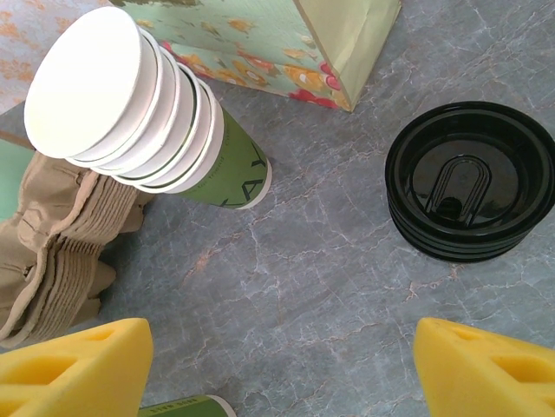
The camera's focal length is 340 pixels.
The fingertips would draw level with the gift bag located at 310,51 after a forward move of 182 millimetres.
In the end effector's own frame, reaching the black lid located at 469,167 takes a move of 116 millimetres to the right, 3 millimetres up and 129 millimetres forward.
The lateral correction needed for the gift bag located at 310,51 is to the right.
Looking through the wrist camera, the vertical separation between the gripper's forward line and the gift bag located at 310,51 is 66 millimetres up.
